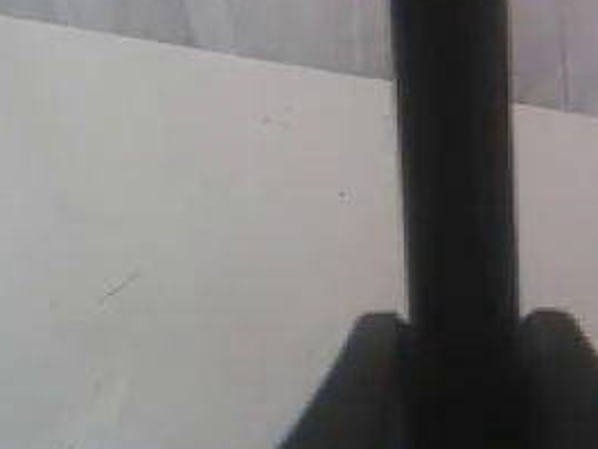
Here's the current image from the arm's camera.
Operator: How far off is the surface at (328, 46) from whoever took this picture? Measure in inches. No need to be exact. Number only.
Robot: 37
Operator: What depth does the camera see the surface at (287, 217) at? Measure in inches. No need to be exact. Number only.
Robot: 26
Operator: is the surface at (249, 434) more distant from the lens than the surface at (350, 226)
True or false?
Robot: false
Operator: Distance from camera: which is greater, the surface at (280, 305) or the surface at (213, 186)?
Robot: surface at (213, 186)
